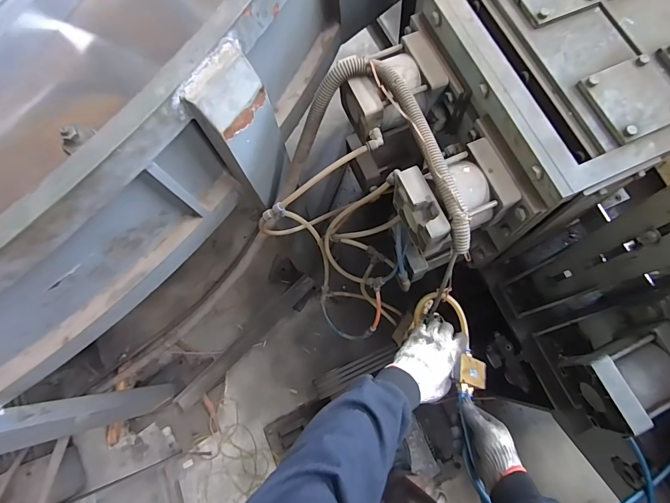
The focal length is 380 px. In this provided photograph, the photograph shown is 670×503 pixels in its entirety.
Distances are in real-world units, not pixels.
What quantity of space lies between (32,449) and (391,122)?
57.95 inches

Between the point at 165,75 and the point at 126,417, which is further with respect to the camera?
the point at 126,417

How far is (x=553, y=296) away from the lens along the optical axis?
0.890 metres

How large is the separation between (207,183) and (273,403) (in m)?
1.036

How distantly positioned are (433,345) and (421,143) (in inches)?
13.24

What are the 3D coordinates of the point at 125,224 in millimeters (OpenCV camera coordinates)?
(-400, -52, 776)

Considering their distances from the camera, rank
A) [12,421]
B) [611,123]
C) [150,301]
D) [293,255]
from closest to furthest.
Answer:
[611,123]
[12,421]
[293,255]
[150,301]

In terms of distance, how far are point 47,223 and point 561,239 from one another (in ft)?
3.666

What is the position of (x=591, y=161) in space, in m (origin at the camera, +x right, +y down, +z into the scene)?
(0.423, -0.148, 0.578)

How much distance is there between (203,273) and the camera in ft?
5.802

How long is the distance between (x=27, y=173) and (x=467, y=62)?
1038 millimetres

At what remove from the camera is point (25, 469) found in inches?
49.16

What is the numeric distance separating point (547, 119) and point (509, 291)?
505mm

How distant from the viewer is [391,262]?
90.5cm

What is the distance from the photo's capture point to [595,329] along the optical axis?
83.8 centimetres

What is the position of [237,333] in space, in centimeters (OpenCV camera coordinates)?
(-42.1, 35.9, 170.8)

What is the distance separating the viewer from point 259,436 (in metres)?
1.547

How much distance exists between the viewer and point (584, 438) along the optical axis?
0.987m

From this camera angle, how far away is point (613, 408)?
0.588 metres

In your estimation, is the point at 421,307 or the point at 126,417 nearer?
the point at 421,307

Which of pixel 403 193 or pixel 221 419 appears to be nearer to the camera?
pixel 403 193

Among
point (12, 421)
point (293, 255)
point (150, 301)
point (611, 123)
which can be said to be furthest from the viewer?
point (150, 301)

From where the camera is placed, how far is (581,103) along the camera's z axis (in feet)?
1.962
